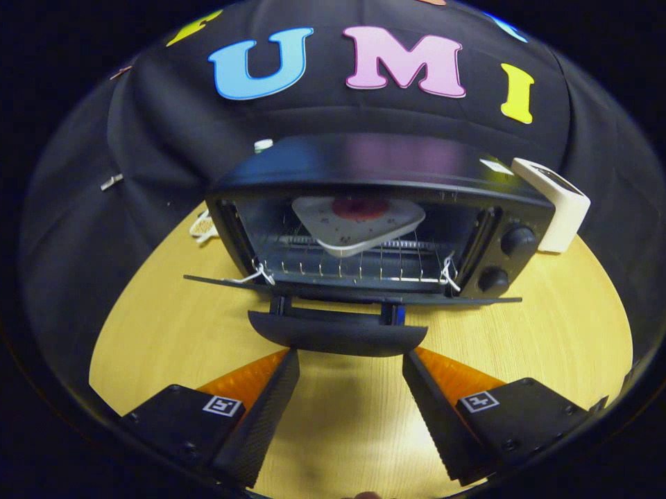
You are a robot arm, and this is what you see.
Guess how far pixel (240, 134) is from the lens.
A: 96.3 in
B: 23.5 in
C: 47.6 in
B
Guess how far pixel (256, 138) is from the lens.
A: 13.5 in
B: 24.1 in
B
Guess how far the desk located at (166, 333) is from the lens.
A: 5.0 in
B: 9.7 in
B
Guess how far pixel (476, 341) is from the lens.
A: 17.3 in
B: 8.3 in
B
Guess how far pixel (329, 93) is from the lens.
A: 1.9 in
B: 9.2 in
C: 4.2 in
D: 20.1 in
D
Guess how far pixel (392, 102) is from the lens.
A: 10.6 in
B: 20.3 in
B
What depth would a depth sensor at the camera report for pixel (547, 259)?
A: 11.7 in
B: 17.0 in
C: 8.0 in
A
